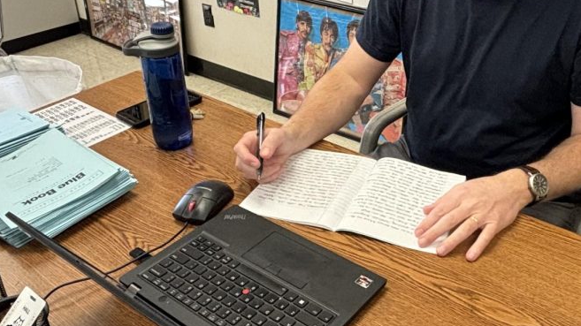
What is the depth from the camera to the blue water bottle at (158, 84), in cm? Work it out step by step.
Opposite edges: (150, 25), (191, 145)
True span parallel to the image plane ≈ 22.9 cm
Span in the image = √((191 − 150)² + (145 − 25)²) = 127 px
Focal length ≈ 600 px
Depth = focal length × true span ÷ span in the image = 600 × 22.9 ÷ 127 = 108.2 cm
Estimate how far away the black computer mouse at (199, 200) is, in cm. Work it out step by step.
Opposite edges: (179, 222), (224, 182)
True span parallel to the image plane ≈ 9.6 cm
Span in the image = √((224 − 179)² + (222 − 182)²) = 60 px
Depth = focal length × true span ÷ span in the image = 600 × 9.6 ÷ 60 = 96.0 cm
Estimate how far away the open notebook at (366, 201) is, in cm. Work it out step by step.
Opposite edges: (240, 205), (434, 248)
True span parallel to the image plane ≈ 33.6 cm
Span in the image = √((434 − 240)² + (248 − 205)²) = 199 px
Depth = focal length × true span ÷ span in the image = 600 × 33.6 ÷ 199 = 101.3 cm
